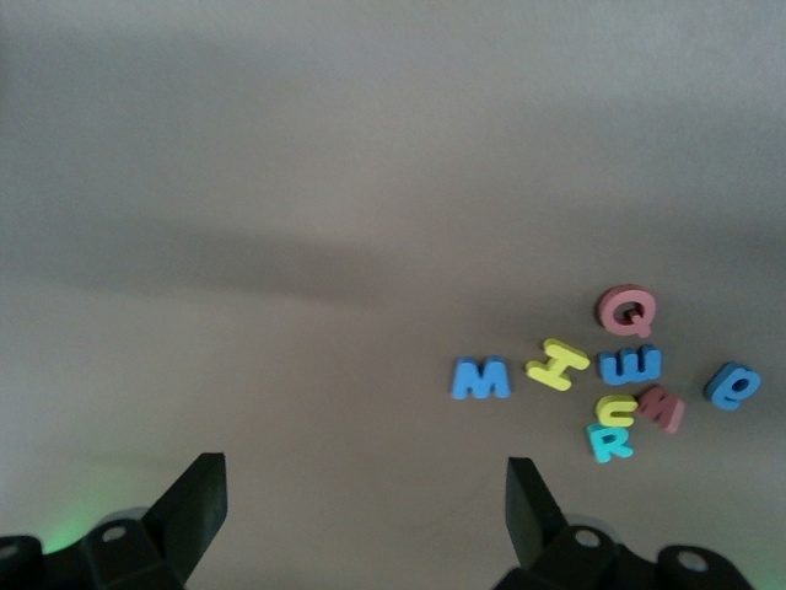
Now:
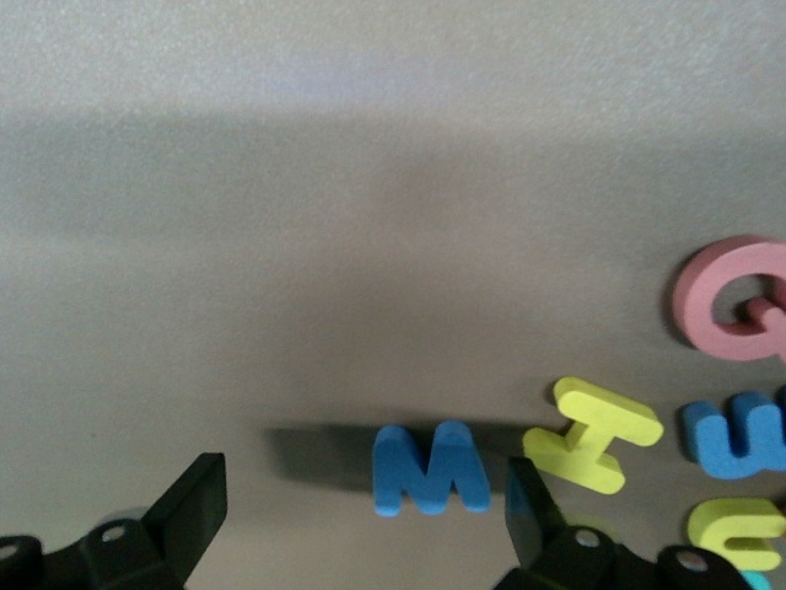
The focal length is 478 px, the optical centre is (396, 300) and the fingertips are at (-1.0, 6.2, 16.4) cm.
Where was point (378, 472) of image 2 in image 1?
[459, 379]
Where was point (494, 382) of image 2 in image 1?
[517, 339]
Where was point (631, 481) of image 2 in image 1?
[574, 385]
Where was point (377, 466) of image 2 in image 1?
[459, 376]
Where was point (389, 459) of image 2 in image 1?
[464, 373]
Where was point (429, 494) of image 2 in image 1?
[481, 389]
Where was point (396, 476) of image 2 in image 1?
[466, 381]
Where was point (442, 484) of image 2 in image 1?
[488, 384]
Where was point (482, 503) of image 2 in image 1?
[505, 393]
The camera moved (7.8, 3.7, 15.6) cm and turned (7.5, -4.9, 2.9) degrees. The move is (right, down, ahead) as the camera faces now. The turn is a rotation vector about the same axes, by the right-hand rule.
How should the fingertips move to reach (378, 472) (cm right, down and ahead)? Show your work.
Same point in image 1: (459, 379)
Lens distortion: small
Corrected for the turn = (459, 379) rotated by (-7.5, 4.9, -2.9) degrees = (510, 442)
Shift in x = 510 - 378 = 132 px
Pixels from centre = 510 - 396 = 114 px
Depth = (focal length × move right - pixels from centre × move ahead) / shift = (478 × 7.8 - 114 × 15.6) / 132 = (3728.4 - 1778.4) / 132 = 1950 / 132 = 14.8 cm
Right of the camera = (x - centre x) × depth / focal length = (378 - 396) × 14.8 / 478 = -0.6 cm
Down from the camera = (y - centre y) × depth / focal length = (472 - 300) × 14.8 / 478 = 5.3 cm
Offset = (right, down, depth) - fingertips = (-0.6, 5.3, 14.8) - (-1.0, 6.2, 16.4) = (0.4, -0.9, -1.6) cm
Between the fingers? yes
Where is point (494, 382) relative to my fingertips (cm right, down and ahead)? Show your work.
Same point in image 1: (517, 339)
Lens distortion: small
Corrected for the turn = (517, 339) rotated by (-7.5, 4.9, -2.9) degrees = (568, 397)
Shift in x = 568 - 494 = 74 px
Pixels from centre = 568 - 396 = 172 px
Depth = (focal length × move right - pixels from centre × move ahead) / shift = (478 × 7.8 - 172 × 15.6) / 74 = (3728.4 - 2683.2) / 74 = 1045.2 / 74 = 14.1 cm
Right of the camera = (x - centre x) × depth / focal length = (494 - 396) × 14.1 / 478 = 2.9 cm
Down from the camera = (y - centre y) × depth / focal length = (382 - 300) × 14.1 / 478 = 2.4 cm
Offset = (right, down, depth) - fingertips = (2.9, 2.4, 14.1) - (-1.0, 6.2, 16.4) = (3.9, -3.8, -2.3) cm
Between the fingers? no
